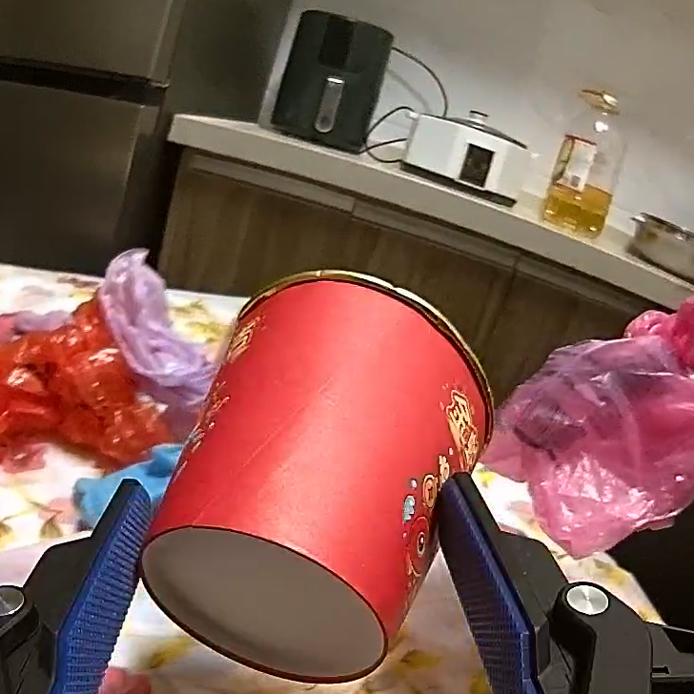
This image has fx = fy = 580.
* **lens-to-big red cup distance (centimetres):** 10.2
* **the big red cup_width (centimetres):** 5.2
